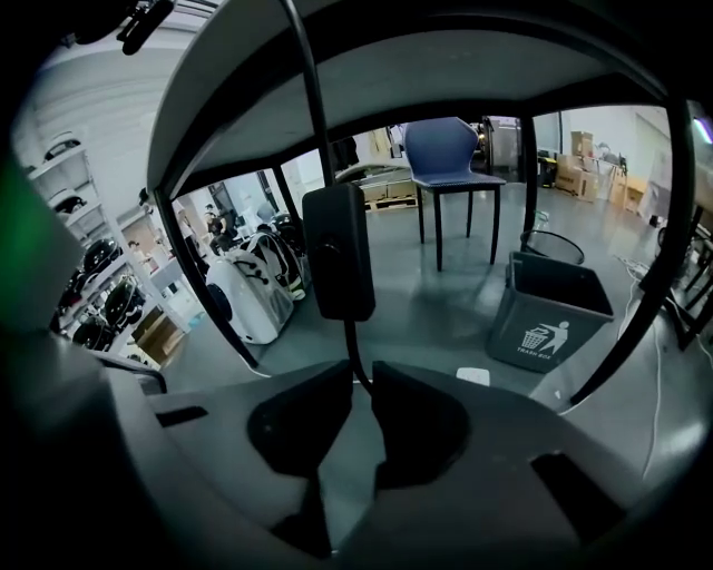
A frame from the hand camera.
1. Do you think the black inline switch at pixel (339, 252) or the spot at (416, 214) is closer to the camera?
The black inline switch at pixel (339, 252) is closer to the camera.
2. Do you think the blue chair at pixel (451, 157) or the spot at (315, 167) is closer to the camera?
The blue chair at pixel (451, 157) is closer to the camera.
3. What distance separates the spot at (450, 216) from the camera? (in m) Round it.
Roughly 1.36 m from the viewpoint.
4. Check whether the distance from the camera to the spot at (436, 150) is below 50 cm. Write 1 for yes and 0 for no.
0
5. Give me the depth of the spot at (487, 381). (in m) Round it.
It's 0.35 m away.
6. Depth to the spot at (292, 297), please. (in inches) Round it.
Somewhere near 32 in.
